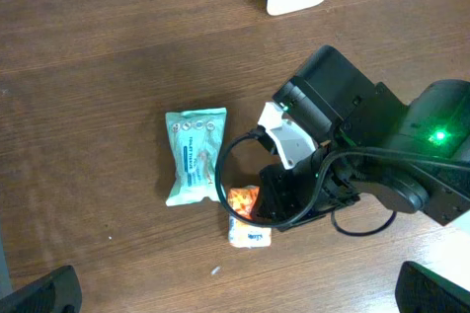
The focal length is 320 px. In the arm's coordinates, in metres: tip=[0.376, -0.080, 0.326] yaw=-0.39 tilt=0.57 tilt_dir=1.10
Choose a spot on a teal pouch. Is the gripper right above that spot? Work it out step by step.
Teal pouch: at (196, 124)
Spot straight below the gripper: (226, 221)
Gap right in the image ≈ -0.038 m
Gap up in the image ≈ 0.119 m
Image right, in the arm's axes = (cos(yaw), sin(yaw)) = (cos(-0.39), sin(-0.39)) = (0.925, -0.380)
Image up, in the arm's axes = (-sin(yaw), cos(yaw)) = (0.380, 0.925)
Move = gap right × image right + gap up × image up = -0.038 × (0.925, -0.380) + 0.119 × (0.380, 0.925) = (0.010, 0.125) m
Goal = tip + move = (0.376, -0.080) + (0.010, 0.125) = (0.386, 0.045) m
Distance to move = √(0.010² + 0.125²) = 0.125 m
Lined up (within 0.02 m)? 0.125 ≥ 0.02, so no
